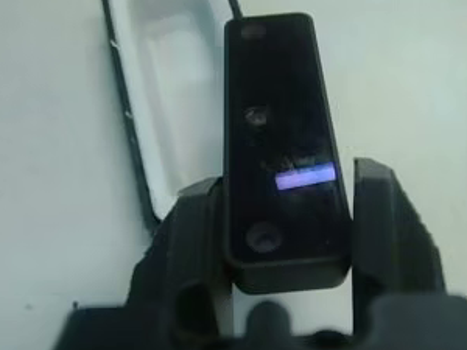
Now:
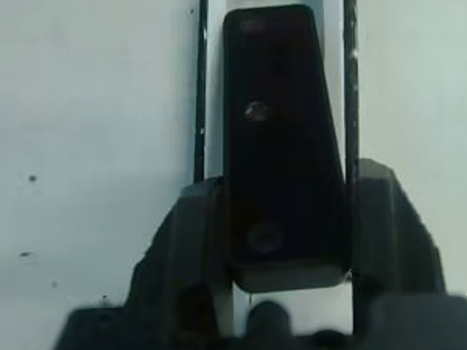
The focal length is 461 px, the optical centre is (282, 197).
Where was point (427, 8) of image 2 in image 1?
out of view
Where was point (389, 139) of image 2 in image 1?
hidden
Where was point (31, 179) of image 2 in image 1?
out of view
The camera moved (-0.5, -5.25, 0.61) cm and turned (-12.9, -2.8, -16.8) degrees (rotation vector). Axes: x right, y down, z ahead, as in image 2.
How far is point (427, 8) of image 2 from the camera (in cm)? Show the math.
Match in image 1: out of view, so can't triangulate
Depth by eye ~ 16.1 cm
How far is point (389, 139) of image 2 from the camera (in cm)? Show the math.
Match in image 1: hidden, so can't triangulate
Depth by eye ~ 15.5 cm
